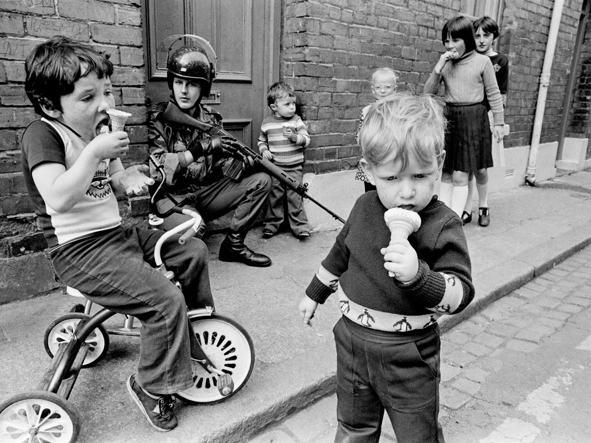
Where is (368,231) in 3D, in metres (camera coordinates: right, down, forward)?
(0.24, 0.03, 1.63)

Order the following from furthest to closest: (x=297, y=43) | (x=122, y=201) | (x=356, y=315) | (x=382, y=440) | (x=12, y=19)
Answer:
(x=297, y=43), (x=122, y=201), (x=12, y=19), (x=382, y=440), (x=356, y=315)

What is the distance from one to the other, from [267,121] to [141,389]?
2988mm

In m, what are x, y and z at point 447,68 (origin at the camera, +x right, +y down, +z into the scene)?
(1.55, -1.56, 4.99)

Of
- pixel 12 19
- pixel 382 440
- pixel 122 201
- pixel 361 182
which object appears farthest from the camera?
pixel 361 182

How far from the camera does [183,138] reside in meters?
3.57

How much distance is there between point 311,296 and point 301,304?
0.20 ft

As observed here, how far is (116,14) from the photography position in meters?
3.14

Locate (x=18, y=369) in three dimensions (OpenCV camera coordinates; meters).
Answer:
(-1.40, 0.75, 2.45)

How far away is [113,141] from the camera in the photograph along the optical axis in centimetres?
182

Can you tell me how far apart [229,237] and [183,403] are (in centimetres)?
187

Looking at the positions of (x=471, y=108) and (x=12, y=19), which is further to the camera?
(x=471, y=108)

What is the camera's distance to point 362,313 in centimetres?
162

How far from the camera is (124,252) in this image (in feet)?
6.76

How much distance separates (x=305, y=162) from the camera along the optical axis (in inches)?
189

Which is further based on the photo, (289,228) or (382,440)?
(289,228)

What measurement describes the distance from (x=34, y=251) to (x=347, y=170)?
10.2 feet

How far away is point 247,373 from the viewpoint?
7.66 feet

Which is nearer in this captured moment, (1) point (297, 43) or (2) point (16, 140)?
(2) point (16, 140)

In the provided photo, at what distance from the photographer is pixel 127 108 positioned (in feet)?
10.9

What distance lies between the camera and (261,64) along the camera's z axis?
4606 mm

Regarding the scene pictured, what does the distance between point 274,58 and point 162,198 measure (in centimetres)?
195

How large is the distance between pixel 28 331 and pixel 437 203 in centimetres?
245
